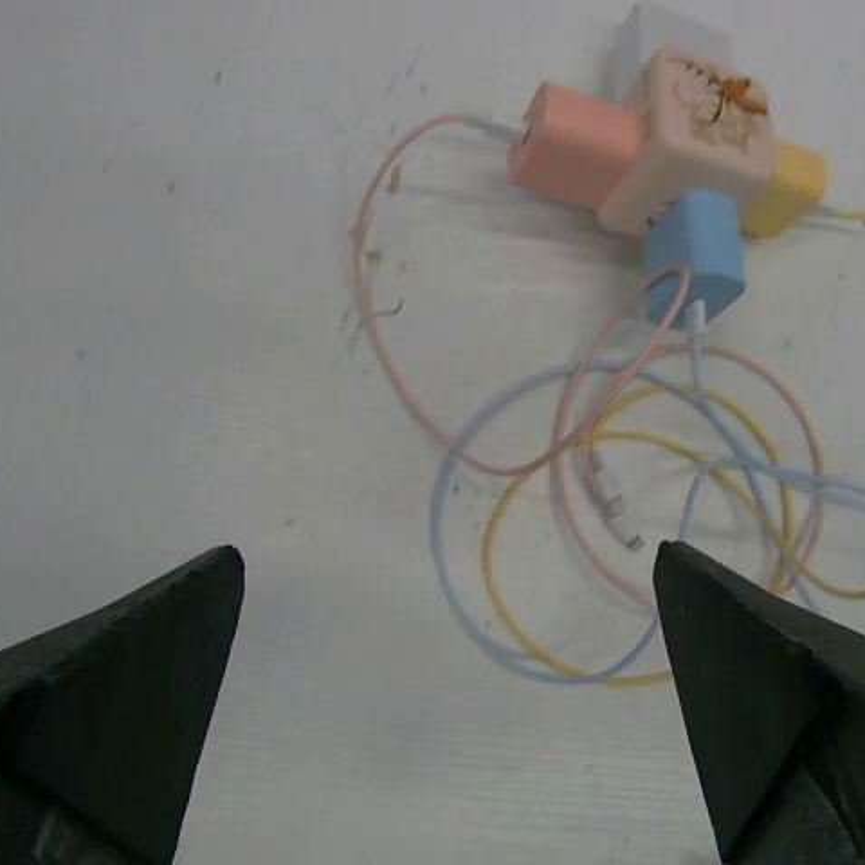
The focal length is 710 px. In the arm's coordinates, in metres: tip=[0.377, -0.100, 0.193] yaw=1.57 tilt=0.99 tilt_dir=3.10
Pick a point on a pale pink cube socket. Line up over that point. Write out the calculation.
Pale pink cube socket: pixel (691, 152)
Going straight down, the gripper lands at: (441, 549)
Error right in the image ≈ 0.094 m
Error up in the image ≈ 0.152 m
Image right, in the arm's axes = (cos(yaw), sin(yaw)) = (cos(1.57), sin(1.57)) = (0.001, 1.000)
Image up, in the arm's axes = (-sin(yaw), cos(yaw)) = (-1.000, 0.001)
Move = error right × image right + error up × image up = 0.094 × (0.001, 1.000) + 0.152 × (-1.000, 0.001) = (-0.152, 0.094) m
Target = tip + move = (0.377, -0.100) + (-0.152, 0.094) = (0.225, -0.006) m
Distance to move = √((-0.152)² + 0.094²) = 0.179 m
Lined up before the move (within 0.02 m)? 0.179 ≥ 0.02, so no
